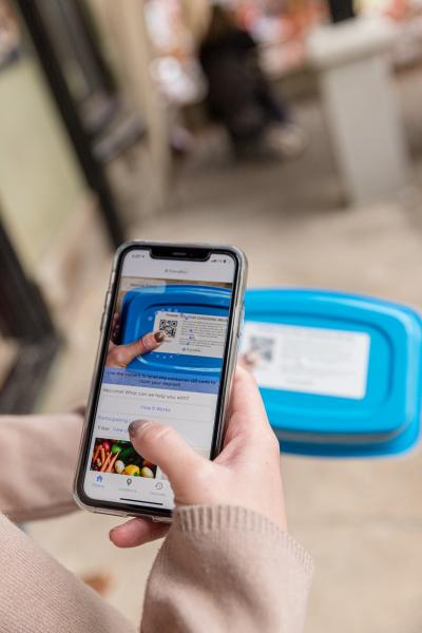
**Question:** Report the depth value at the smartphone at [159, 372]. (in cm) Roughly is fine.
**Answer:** 58 centimeters.

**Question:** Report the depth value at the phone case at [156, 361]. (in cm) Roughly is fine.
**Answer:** 58 centimeters.

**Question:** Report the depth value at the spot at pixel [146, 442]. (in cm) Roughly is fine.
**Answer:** 49 centimeters.

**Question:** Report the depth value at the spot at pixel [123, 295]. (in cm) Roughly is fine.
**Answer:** 61 centimeters.

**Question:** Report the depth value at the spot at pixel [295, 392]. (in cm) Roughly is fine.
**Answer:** 75 centimeters.

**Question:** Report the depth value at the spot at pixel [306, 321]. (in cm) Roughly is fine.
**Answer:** 78 centimeters.

